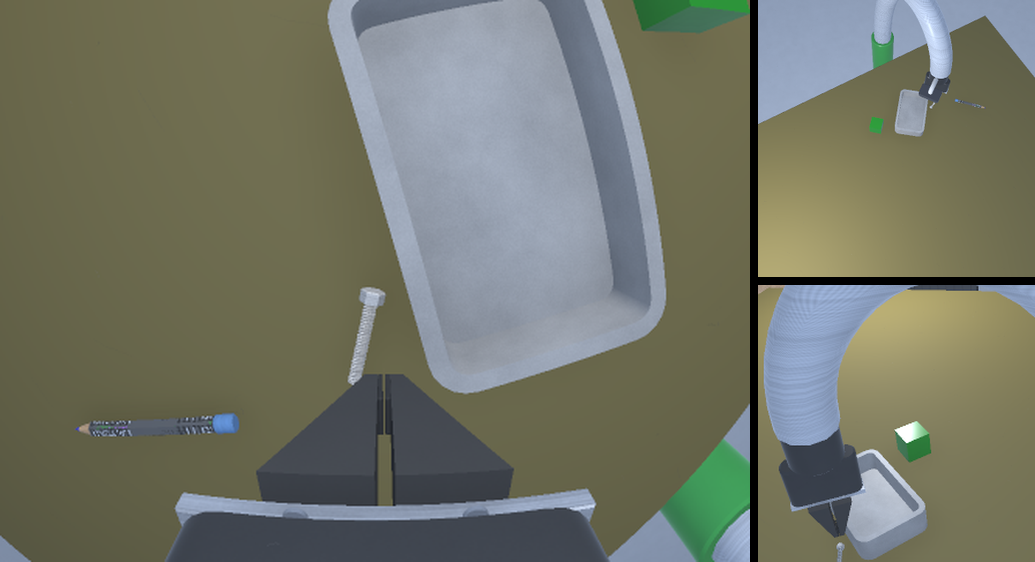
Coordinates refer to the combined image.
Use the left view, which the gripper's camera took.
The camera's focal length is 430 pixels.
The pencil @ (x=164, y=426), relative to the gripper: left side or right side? left
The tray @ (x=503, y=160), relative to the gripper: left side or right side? right
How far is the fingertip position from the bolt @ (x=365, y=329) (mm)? 49
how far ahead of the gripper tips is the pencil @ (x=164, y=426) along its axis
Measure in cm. 4.6
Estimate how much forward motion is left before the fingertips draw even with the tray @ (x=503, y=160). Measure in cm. 5.3
